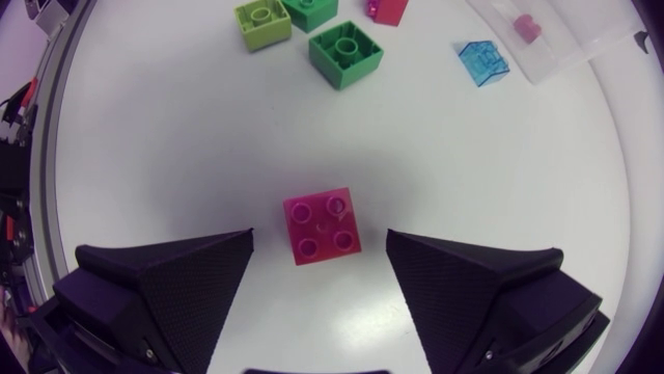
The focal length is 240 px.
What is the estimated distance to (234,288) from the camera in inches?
3.42

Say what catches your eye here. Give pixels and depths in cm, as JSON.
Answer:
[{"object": "dark green brick", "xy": [346, 52], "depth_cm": 13.0}, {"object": "table", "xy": [498, 165], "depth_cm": 13.6}, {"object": "blue brick", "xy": [485, 60], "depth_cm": 13.0}, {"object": "red brick", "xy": [323, 225], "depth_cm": 10.7}, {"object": "light green brick", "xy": [263, 22], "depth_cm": 12.7}]

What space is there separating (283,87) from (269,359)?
170 millimetres

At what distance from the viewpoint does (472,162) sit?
0.14m

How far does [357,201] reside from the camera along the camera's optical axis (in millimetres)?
128

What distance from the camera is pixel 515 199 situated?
133 millimetres

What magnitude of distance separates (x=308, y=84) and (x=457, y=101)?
104mm

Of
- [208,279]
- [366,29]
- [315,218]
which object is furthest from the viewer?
[366,29]

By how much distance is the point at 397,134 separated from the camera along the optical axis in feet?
0.45

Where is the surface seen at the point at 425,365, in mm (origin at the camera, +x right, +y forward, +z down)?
(71, 111, 130)

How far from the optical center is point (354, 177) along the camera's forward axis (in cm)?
13.1

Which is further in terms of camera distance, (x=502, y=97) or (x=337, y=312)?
(x=502, y=97)

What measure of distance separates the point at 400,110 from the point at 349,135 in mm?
38

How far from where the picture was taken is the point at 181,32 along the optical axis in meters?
0.15

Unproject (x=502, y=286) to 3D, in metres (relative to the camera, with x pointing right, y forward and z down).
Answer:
(0.040, 0.037, 0.025)

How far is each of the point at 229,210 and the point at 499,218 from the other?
0.18 metres

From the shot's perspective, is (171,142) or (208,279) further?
(171,142)

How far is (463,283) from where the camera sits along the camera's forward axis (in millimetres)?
51
